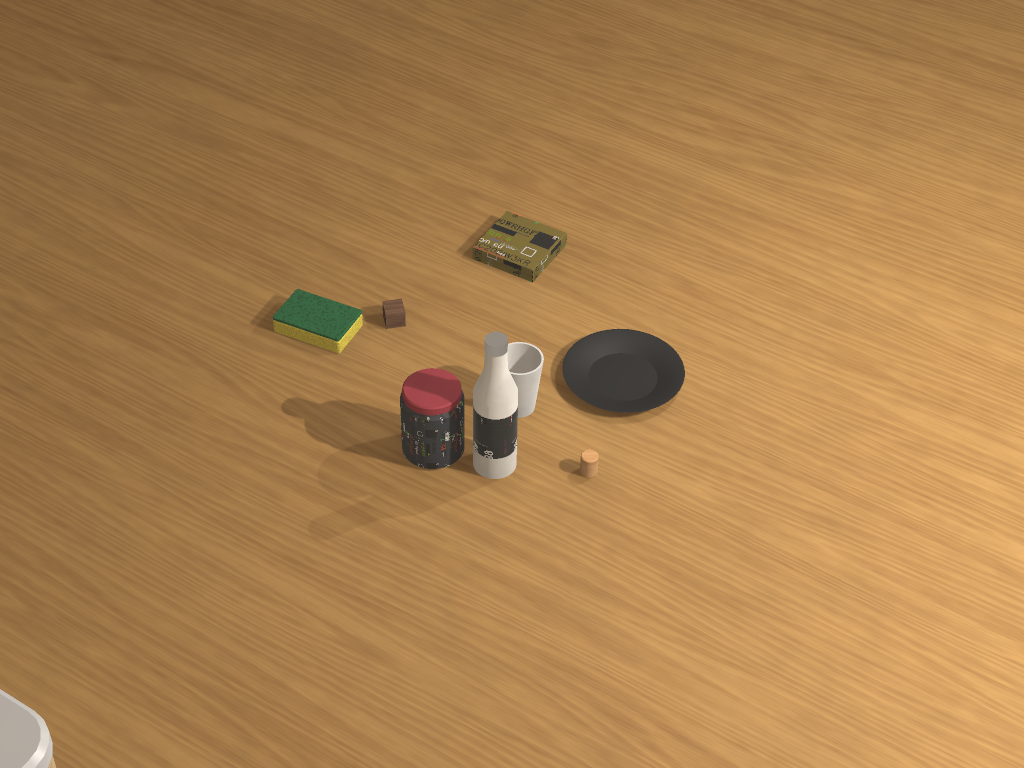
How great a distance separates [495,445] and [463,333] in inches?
12.14

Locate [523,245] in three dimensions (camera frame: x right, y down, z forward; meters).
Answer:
(0.018, -0.216, 2.649)

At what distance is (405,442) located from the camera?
2.319 metres

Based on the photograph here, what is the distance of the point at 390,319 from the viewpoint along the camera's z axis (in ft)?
8.303

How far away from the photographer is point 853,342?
8.317 feet

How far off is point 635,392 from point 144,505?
2.323 ft

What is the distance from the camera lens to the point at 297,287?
2608mm

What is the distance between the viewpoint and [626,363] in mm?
2489

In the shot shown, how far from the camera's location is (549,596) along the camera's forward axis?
217.5 centimetres

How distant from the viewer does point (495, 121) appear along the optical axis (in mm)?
2934

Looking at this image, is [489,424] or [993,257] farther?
[993,257]

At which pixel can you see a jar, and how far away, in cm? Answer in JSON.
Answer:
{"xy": [432, 418], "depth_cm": 226.2}

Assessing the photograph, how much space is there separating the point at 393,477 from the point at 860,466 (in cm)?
64.6

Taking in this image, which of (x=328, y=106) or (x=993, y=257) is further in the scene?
(x=328, y=106)

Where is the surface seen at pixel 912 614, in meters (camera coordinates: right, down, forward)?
(0.510, 0.294, 2.162)

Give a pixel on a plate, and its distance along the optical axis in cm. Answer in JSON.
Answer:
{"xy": [623, 370], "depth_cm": 247.8}

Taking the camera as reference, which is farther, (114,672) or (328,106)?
(328,106)

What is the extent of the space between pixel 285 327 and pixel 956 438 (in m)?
0.983

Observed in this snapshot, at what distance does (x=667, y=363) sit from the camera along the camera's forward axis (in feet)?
8.131
